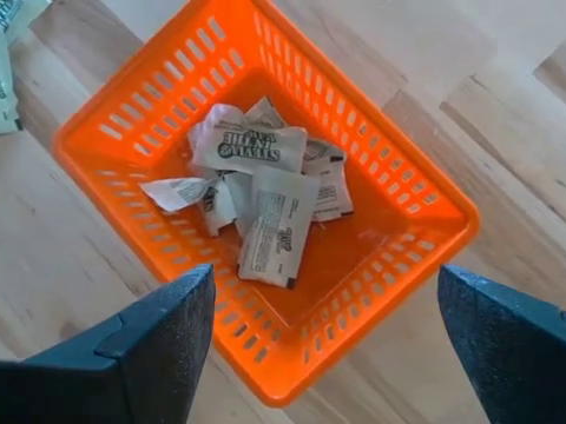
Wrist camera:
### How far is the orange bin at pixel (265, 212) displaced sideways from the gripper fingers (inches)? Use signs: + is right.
-1.0

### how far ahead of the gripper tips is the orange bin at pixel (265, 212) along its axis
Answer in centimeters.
9.1

